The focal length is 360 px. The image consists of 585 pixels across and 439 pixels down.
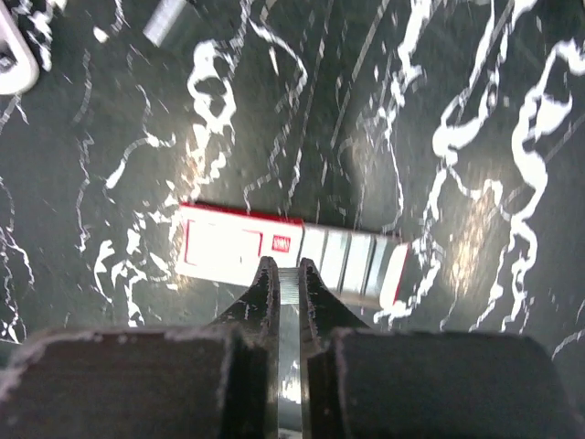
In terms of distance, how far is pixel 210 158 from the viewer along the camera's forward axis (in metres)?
0.196

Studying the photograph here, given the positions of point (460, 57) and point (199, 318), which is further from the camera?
point (199, 318)

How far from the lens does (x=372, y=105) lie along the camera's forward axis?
0.184 meters

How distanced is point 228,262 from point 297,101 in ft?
0.307

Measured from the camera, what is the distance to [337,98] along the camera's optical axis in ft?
0.604

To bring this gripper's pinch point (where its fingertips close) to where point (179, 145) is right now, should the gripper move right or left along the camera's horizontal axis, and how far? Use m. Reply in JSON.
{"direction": "left", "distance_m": 0.062}

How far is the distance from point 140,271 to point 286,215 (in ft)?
0.315

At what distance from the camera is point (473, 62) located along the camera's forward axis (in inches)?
6.92

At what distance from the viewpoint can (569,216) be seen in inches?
7.56

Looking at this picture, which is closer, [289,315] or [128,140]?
[128,140]

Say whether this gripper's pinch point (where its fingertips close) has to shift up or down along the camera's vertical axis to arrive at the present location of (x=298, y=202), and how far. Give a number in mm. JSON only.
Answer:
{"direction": "up", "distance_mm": 31}

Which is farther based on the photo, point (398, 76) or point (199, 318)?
point (199, 318)

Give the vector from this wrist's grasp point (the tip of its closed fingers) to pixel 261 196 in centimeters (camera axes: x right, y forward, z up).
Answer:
(-1.7, 5.0, 3.4)

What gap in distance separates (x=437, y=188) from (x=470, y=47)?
71mm

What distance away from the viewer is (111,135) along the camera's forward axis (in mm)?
196

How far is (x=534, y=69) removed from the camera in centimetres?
17.5

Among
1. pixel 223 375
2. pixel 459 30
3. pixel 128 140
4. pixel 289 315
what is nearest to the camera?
pixel 223 375

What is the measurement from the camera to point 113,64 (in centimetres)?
18.6

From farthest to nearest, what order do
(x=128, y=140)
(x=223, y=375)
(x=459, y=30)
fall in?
(x=128, y=140) → (x=459, y=30) → (x=223, y=375)

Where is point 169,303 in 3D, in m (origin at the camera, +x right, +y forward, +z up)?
(-0.078, 0.220, -0.049)

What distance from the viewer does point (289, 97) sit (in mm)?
185

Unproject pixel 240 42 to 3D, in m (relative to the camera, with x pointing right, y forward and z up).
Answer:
(-0.028, 0.180, 0.091)

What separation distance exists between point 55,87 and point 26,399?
0.698 ft

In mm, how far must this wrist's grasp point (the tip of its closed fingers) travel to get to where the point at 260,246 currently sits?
49

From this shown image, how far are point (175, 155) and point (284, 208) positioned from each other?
0.067 metres

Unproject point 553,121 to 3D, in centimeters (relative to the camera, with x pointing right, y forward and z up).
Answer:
(13.1, 18.0, 5.2)

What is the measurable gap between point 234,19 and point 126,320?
0.612 ft
